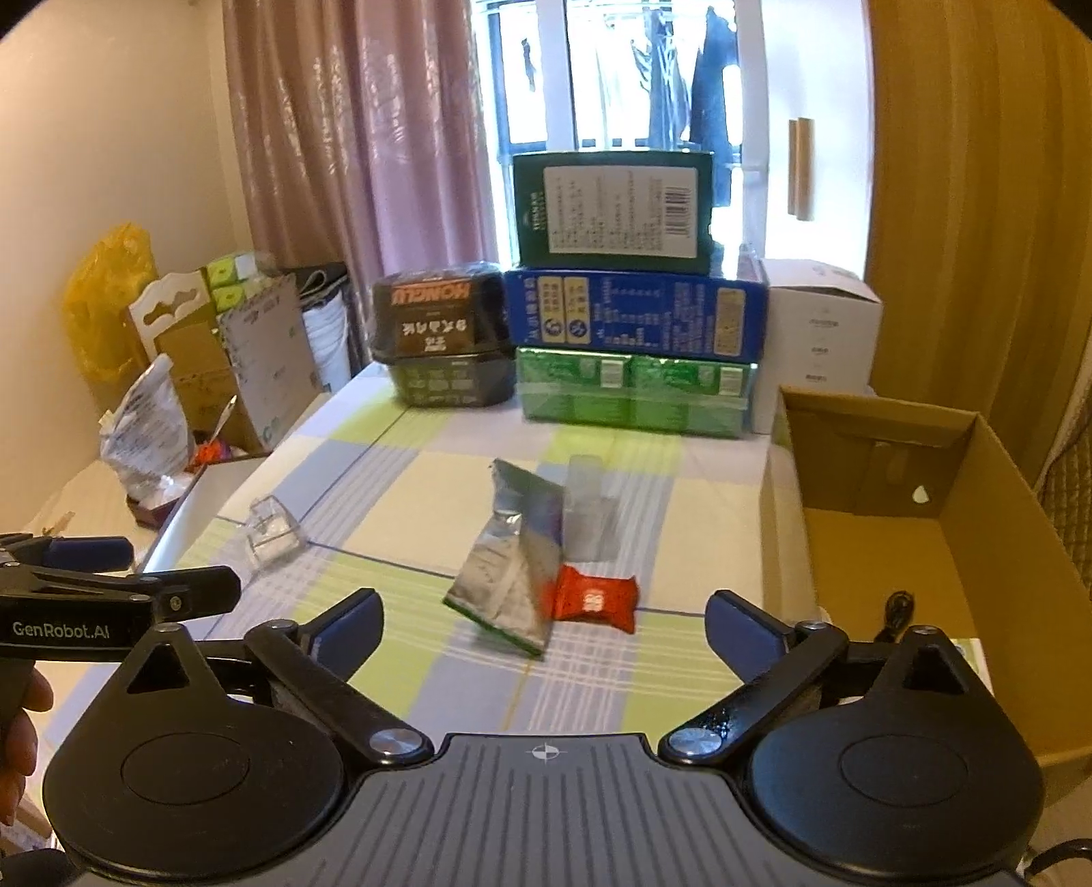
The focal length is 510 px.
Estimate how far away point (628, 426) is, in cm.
57.3
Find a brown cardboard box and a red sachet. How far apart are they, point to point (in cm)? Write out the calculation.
Brown cardboard box: at (915, 500), depth: about 40.1 cm
Red sachet: at (589, 598), depth: about 37.2 cm
Gap in the image plane: about 33.3 cm
Depth gap = 40.1 - 37.2 = 2.9 cm
Straight-line distance = sqrt(gap in the image plane^2 + depth gap^2) = sqrt(33.3^2 + 2.9^2) = 33.4 cm
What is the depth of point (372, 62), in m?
1.114
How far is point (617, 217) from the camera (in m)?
0.443
